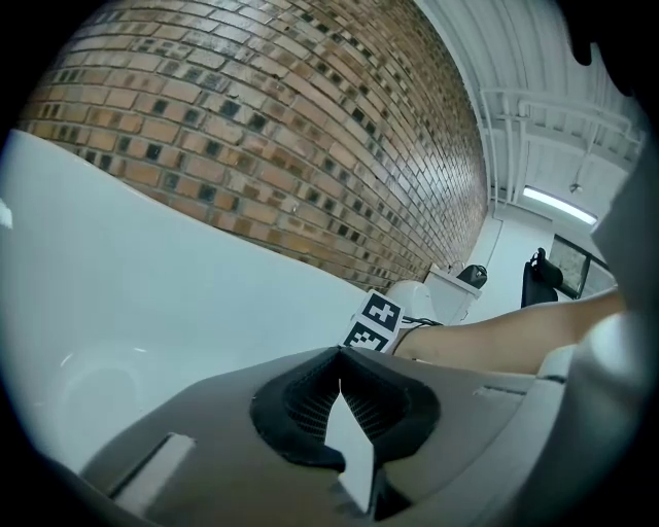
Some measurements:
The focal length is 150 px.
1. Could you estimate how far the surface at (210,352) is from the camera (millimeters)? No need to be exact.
389 millimeters
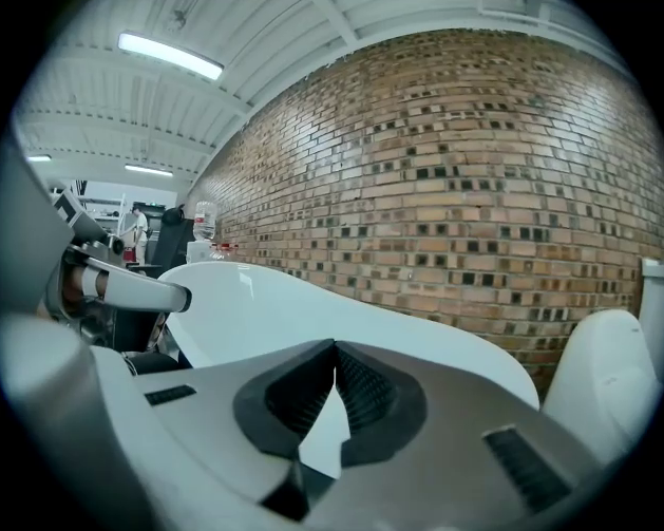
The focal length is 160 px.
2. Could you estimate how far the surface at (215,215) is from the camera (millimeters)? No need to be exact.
1594 millimeters
